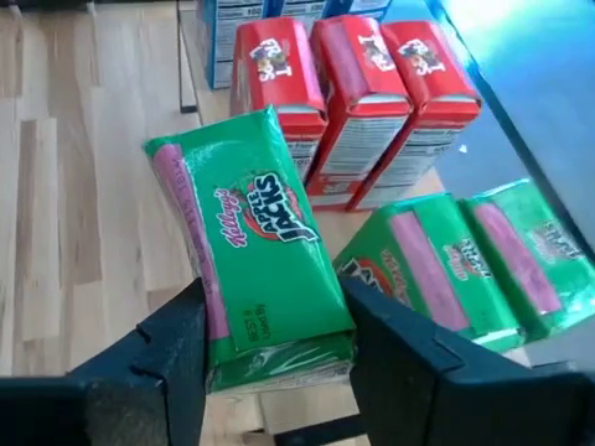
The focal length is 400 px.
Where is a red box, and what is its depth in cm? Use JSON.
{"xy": [370, 105], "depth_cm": 21.3}
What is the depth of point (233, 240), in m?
0.094
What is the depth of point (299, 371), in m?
0.090
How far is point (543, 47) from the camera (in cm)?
206.1
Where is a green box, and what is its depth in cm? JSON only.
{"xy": [559, 291], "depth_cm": 17.6}
